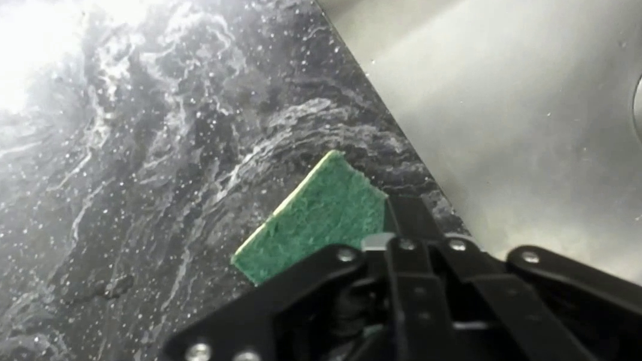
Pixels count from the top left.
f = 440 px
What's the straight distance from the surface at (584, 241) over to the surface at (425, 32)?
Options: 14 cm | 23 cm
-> 23 cm
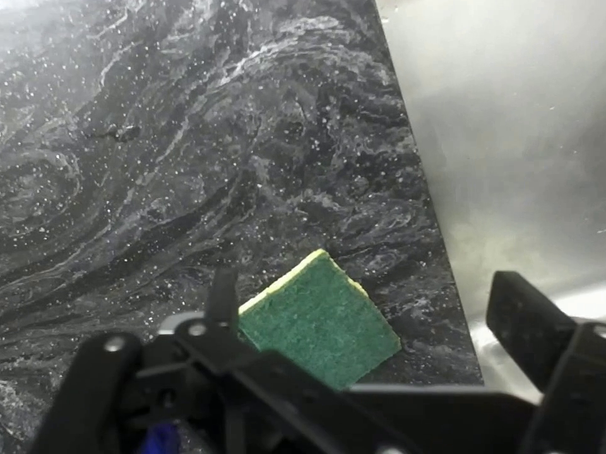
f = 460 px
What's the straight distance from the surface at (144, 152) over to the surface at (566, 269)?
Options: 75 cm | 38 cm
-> 38 cm
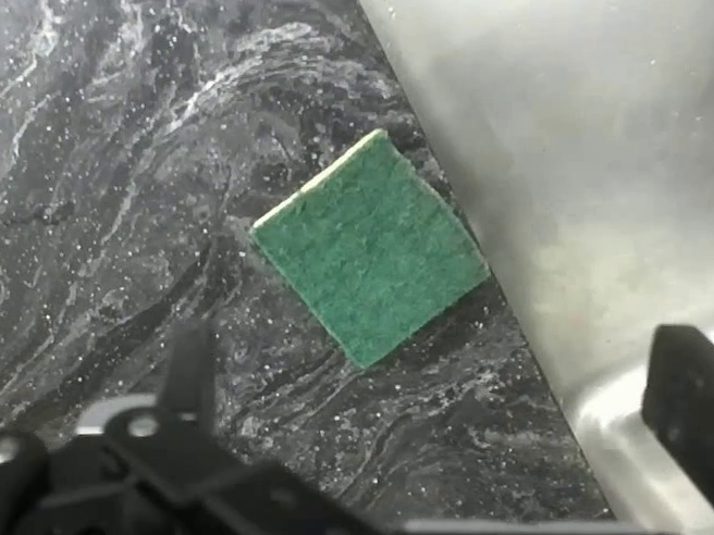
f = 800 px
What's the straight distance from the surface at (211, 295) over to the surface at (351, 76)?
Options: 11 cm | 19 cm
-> 11 cm
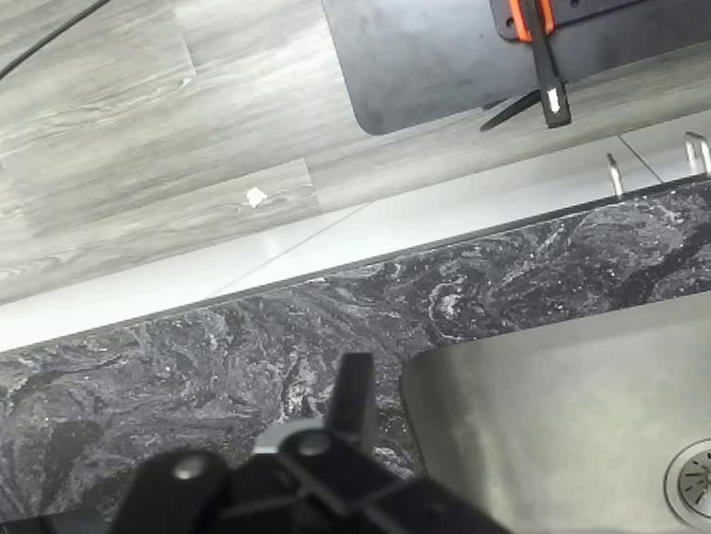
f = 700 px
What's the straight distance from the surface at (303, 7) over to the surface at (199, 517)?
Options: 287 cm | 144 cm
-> 144 cm
